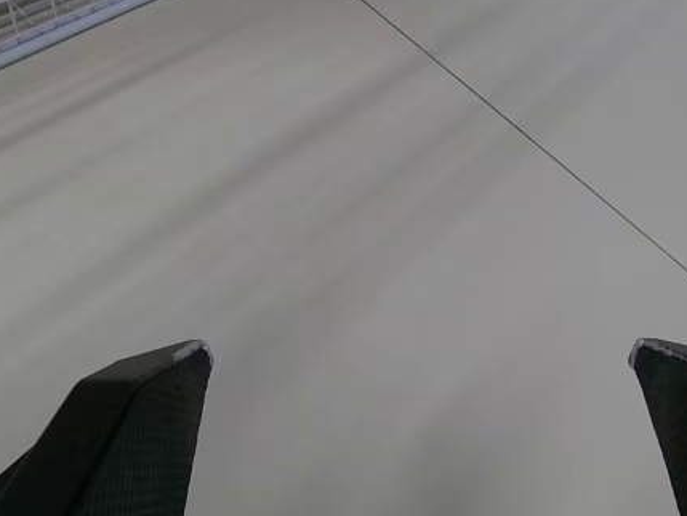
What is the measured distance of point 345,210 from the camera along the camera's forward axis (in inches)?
9.83

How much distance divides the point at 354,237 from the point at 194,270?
61 mm

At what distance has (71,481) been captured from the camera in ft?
0.201

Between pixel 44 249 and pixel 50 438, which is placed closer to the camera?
pixel 50 438

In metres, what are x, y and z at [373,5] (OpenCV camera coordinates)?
(0.016, -0.127, 0.323)

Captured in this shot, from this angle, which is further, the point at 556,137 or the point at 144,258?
the point at 556,137

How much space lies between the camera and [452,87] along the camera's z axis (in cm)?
30.5

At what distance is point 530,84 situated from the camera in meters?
0.319

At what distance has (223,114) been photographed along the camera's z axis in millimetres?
264

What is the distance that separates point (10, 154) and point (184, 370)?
0.182 m

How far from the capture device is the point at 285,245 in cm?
23.5

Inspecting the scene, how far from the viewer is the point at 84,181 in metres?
0.234

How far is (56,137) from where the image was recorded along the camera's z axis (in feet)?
0.793

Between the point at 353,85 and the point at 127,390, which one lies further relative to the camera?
the point at 353,85

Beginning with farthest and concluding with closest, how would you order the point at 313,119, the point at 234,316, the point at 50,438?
the point at 313,119 > the point at 234,316 > the point at 50,438

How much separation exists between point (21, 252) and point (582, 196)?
0.754 ft

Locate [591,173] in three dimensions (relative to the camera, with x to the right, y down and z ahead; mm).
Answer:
(118, -40, 294)

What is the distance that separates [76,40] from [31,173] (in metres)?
0.070

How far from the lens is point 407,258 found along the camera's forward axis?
242 millimetres

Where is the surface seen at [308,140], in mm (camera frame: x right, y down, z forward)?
(-14, -49, 266)

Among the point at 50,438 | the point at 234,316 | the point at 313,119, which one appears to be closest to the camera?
the point at 50,438

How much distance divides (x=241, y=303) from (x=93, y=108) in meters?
0.102
